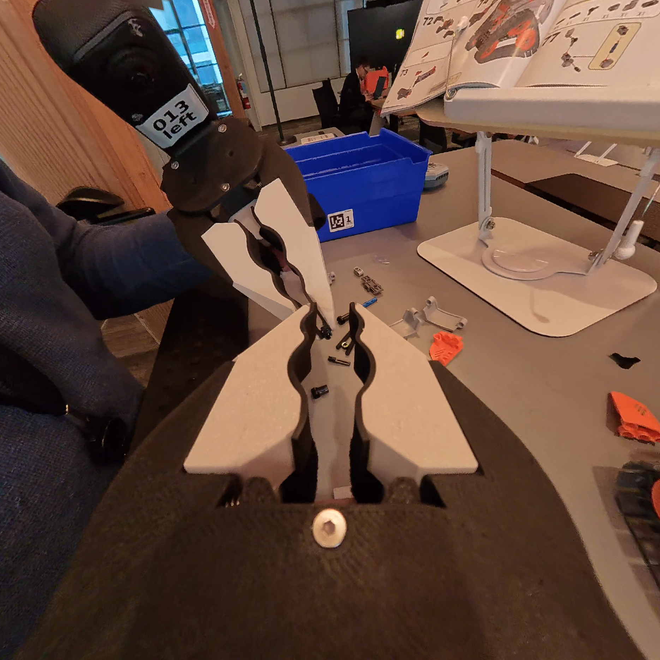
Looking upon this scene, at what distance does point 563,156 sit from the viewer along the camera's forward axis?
0.593 meters

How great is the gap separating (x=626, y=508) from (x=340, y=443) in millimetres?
184

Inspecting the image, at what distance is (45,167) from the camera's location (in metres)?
0.516

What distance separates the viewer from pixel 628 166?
1.504 metres

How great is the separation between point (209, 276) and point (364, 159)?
419 millimetres

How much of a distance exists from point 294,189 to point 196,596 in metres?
0.189

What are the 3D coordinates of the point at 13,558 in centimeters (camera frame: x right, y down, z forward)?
(-15.8, 11.4, 14.2)

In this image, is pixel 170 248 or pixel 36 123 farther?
pixel 36 123

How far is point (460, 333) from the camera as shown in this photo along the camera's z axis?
0.293m

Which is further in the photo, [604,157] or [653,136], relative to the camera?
[604,157]

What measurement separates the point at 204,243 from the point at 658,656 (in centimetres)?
32.4

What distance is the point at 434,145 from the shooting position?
2.440m

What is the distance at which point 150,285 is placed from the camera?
328mm

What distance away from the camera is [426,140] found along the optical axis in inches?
98.74

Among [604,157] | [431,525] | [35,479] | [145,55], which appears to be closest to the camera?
[431,525]

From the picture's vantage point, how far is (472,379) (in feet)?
0.831

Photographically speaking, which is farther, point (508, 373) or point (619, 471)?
point (508, 373)

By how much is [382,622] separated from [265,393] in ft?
0.178

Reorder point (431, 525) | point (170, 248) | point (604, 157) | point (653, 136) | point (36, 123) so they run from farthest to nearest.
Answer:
point (604, 157)
point (36, 123)
point (170, 248)
point (653, 136)
point (431, 525)

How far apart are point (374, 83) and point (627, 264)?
5.394 meters

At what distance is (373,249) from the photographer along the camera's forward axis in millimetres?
435

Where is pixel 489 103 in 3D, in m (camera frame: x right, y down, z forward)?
(0.142, -0.201, 0.254)

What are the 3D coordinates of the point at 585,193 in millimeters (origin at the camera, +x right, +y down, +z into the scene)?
(422, -225, 467)
